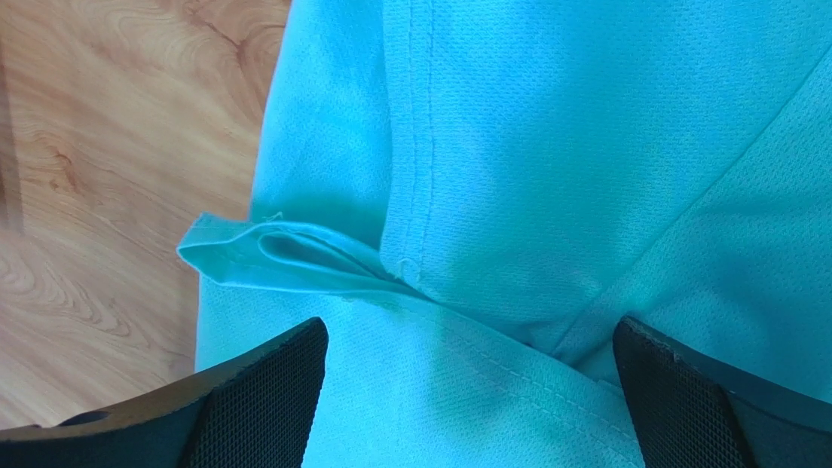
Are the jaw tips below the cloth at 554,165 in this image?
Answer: Yes.
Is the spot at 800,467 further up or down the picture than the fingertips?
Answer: The spot at 800,467 is further down in the picture.
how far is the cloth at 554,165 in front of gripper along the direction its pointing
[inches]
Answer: Depth-wise, along the approach, the cloth at 554,165 lies in front of the fingers by 1.1 in.
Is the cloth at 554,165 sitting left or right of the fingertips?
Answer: The cloth at 554,165 is positioned to the gripper's right.
